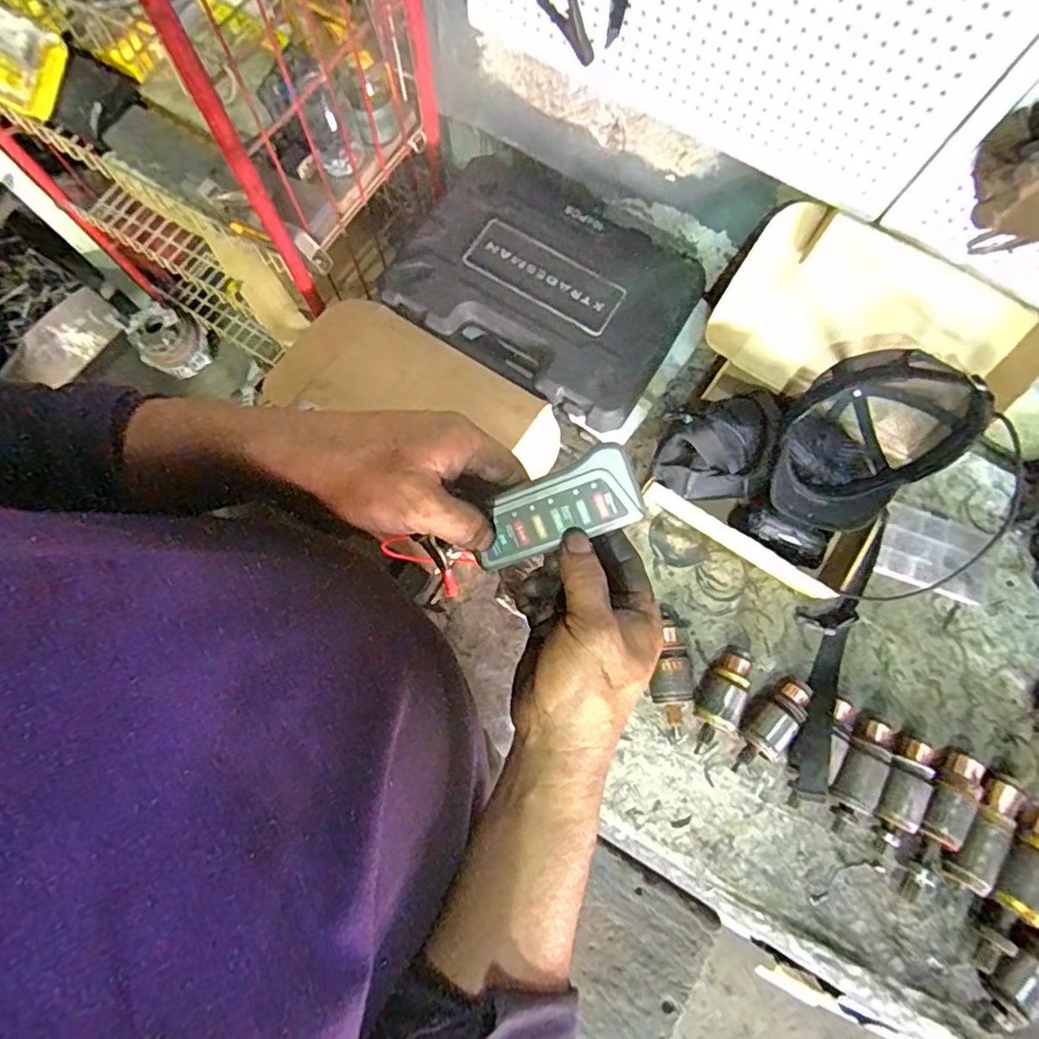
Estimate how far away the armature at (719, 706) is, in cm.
74.7
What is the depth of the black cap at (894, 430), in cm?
73.1
